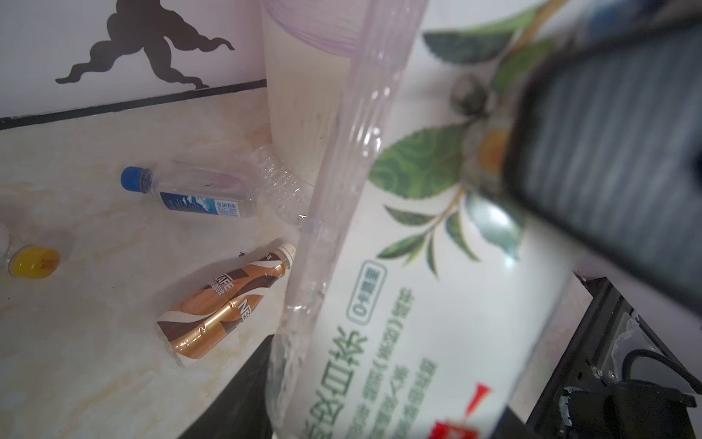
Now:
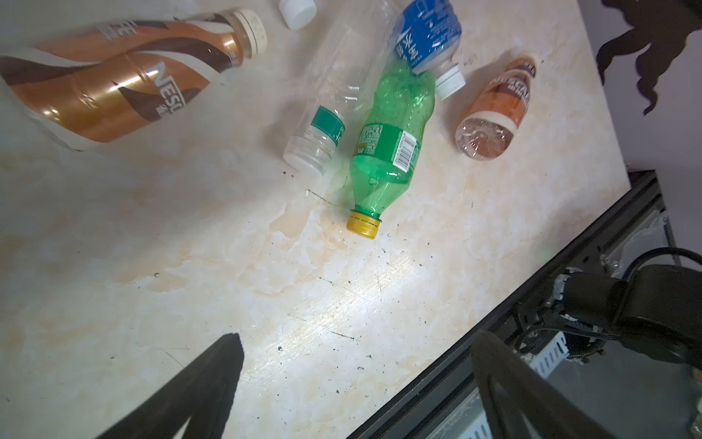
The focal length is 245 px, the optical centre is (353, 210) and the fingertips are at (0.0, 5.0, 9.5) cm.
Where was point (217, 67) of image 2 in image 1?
[271, 286]
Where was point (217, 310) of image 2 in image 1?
out of view
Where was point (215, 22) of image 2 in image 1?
[271, 260]
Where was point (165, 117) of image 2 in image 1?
[237, 326]
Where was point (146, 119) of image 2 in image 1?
[227, 332]
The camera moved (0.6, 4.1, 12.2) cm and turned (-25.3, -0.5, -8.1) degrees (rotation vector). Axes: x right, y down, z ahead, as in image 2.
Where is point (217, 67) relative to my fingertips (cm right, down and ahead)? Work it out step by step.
Match in image 1: (271, 286)
Lens distortion: small, but non-square pixels can throw off triangulation
Depth ≈ 20.1 cm
Right of the camera ≈ -11.2 cm
Down from the camera ≈ -11.0 cm
From the fingertips = (right, down, depth) - fingertips = (-11.2, -11.0, 20.1) - (0.0, 5.0, 9.5) = (-11.2, -16.0, 10.6) cm
If I closed now, would that point be between the fingertips? no
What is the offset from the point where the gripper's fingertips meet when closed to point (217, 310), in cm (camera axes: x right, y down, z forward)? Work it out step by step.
Match in image 1: out of view, so can't triangulate
Depth ≈ 22.3 cm
Right of the camera ≈ -12.4 cm
Down from the camera ≈ 8.5 cm
From the fingertips = (right, down, depth) - fingertips = (-12.4, 8.5, 22.3) - (0.0, 5.0, 9.5) = (-12.4, 3.5, 12.8) cm
If I closed now, would that point be between the fingertips? no
